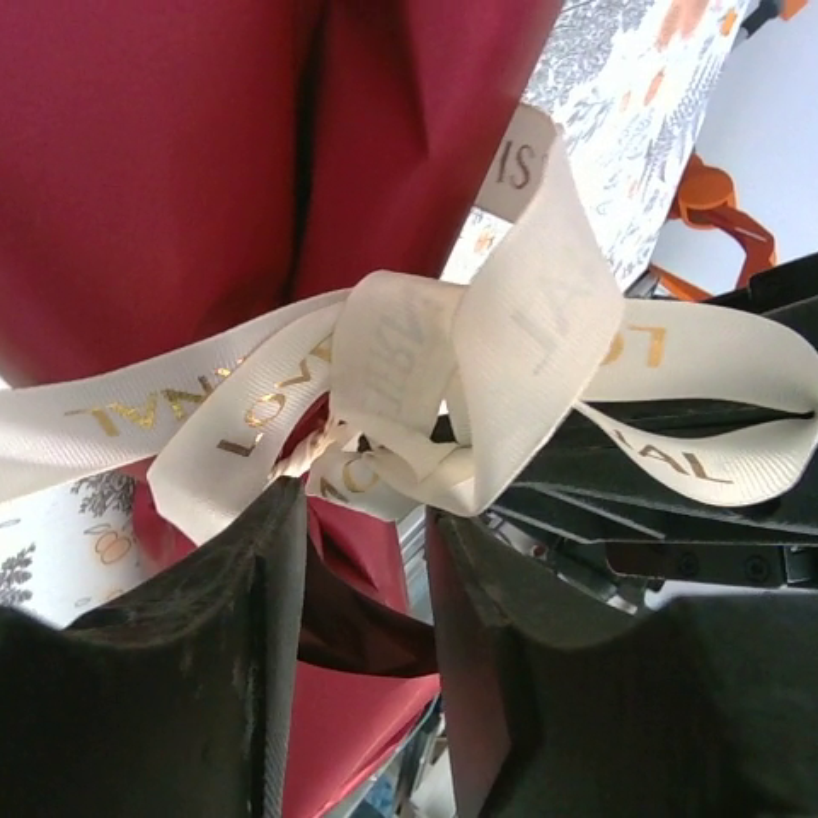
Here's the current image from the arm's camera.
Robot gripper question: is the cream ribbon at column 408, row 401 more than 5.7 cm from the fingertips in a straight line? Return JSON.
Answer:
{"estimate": false}
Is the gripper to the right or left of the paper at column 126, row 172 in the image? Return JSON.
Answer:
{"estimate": "right"}
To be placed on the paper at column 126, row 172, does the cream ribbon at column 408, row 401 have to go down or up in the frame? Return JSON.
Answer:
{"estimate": "up"}
